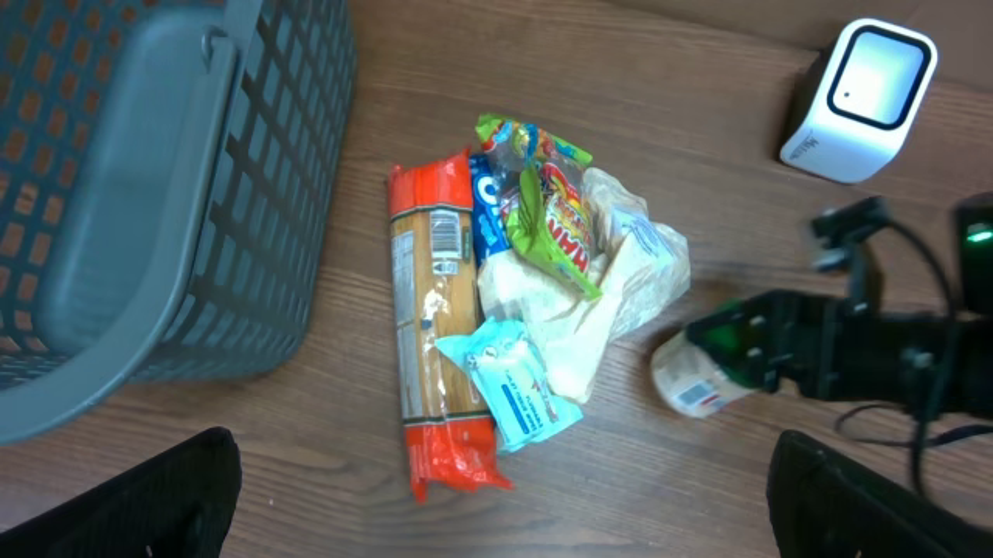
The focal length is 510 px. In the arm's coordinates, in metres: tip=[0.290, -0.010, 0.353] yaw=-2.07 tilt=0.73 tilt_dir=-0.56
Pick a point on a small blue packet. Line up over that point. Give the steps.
Small blue packet: at (494, 354)
Where the gripper would land: (476, 431)
Gap right in the picture ≈ 0.013 m
Gap up in the picture ≈ 0.058 m
Picture right, in the arm's axes = (cos(yaw), sin(yaw)) = (cos(-2.07), sin(-2.07)) = (-0.479, -0.878)
Picture up, in the arm's axes = (-sin(yaw), cos(yaw)) = (0.878, -0.479)
Move = gap right × picture right + gap up × picture up = 0.013 × (-0.479, -0.878) + 0.058 × (0.878, -0.479) = (0.045, -0.039) m
New position = tip + move = (0.290, -0.010) + (0.045, -0.039) = (0.335, -0.049) m
Length of the move = √(0.045² + (-0.039)²) = 0.060 m
Lined up already (within 0.02 m)? 0.060 ≥ 0.02, so no
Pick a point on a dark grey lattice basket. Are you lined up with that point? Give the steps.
Dark grey lattice basket: at (177, 287)
Where the gripper would land: (476, 431)
Gap right in the picture ≈ -0.132 m
Gap up in the picture ≈ 0.062 m
Picture right, in the arm's axes = (cos(yaw), sin(yaw)) = (cos(-2.07), sin(-2.07)) = (-0.479, -0.878)
Picture up, in the arm's axes = (-sin(yaw), cos(yaw)) = (0.878, -0.479)
Move = gap right × picture right + gap up × picture up = -0.132 × (-0.479, -0.878) + 0.062 × (0.878, -0.479) = (0.118, 0.086) m
New position = tip + move = (0.290, -0.010) + (0.118, 0.086) = (0.408, 0.076) m
Length of the move = √(0.118² + 0.086²) = 0.146 m
Lined up (within 0.02 m)? 0.146 ≥ 0.02, so no
